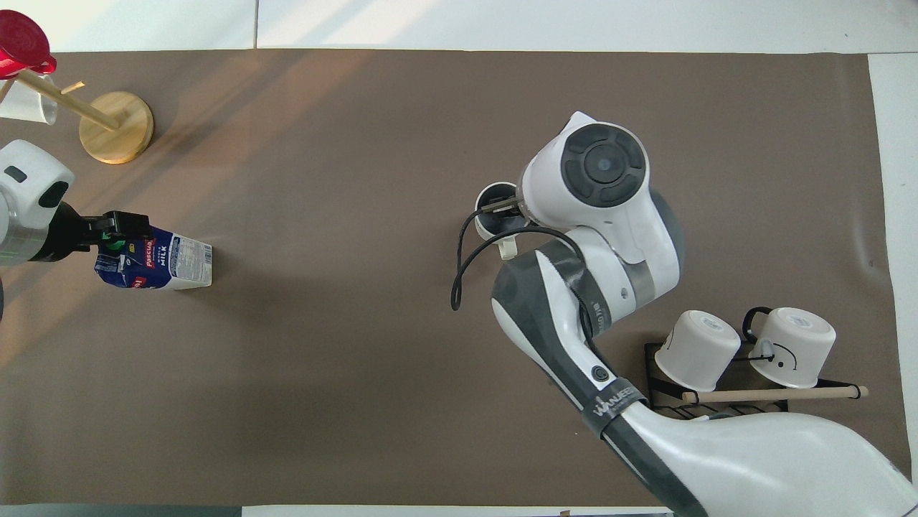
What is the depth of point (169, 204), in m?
0.875
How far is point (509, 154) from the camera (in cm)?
87.7
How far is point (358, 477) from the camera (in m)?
0.816
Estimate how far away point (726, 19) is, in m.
0.912
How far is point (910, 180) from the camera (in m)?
0.871
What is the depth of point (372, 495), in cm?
81.3
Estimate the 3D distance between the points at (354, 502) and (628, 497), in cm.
45.3
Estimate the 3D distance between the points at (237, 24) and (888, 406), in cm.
132.4
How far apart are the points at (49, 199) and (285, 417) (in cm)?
48.0
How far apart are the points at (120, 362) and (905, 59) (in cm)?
148.9
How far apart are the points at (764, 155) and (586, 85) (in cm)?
34.2
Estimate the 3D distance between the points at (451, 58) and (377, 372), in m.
0.573
